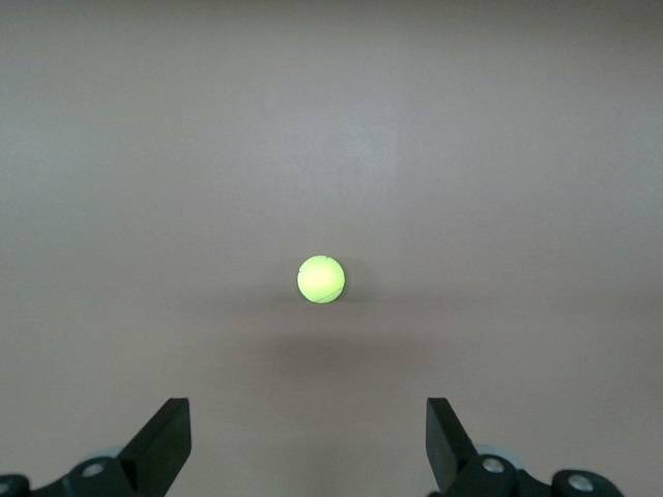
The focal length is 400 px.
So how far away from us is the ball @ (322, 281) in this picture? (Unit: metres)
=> 0.540 m
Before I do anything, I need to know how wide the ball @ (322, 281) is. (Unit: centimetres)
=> 6.7 cm
